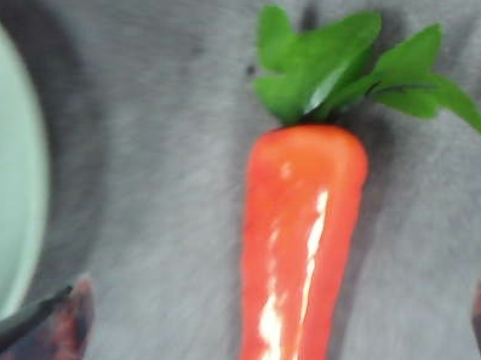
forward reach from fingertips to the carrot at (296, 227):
5 cm
